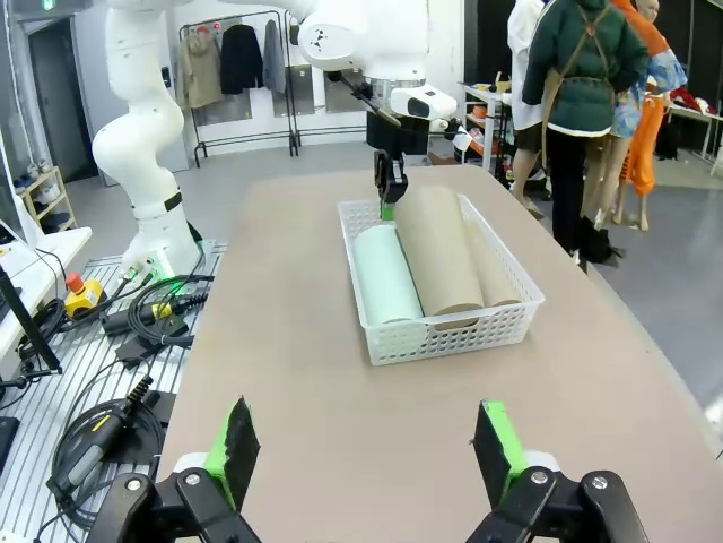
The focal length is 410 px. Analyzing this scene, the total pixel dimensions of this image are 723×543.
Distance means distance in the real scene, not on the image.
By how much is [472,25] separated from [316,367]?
393.4 centimetres

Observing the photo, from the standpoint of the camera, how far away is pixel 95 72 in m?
2.871

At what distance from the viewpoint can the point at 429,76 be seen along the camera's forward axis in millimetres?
3654

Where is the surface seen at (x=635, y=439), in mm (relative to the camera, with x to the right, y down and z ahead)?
(292, 166, 348)

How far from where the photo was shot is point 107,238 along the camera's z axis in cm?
260.9

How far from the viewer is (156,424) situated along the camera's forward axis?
1.779 ft

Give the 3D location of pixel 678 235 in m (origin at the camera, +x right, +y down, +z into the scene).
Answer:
(2.370, -0.368, 2.408)

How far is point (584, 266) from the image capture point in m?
2.102

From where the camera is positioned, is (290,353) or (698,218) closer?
(290,353)

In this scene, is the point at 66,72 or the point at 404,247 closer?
the point at 404,247

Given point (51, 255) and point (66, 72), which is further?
point (66, 72)

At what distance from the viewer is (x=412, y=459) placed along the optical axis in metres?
0.364

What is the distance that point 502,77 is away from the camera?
9.813 feet

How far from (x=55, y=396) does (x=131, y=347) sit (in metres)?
0.189

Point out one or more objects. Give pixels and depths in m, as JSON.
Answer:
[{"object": "basket", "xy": [452, 333], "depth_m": 0.443}]

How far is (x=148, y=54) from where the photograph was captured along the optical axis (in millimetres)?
612

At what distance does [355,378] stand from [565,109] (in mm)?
1706

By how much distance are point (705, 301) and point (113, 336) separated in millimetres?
2767
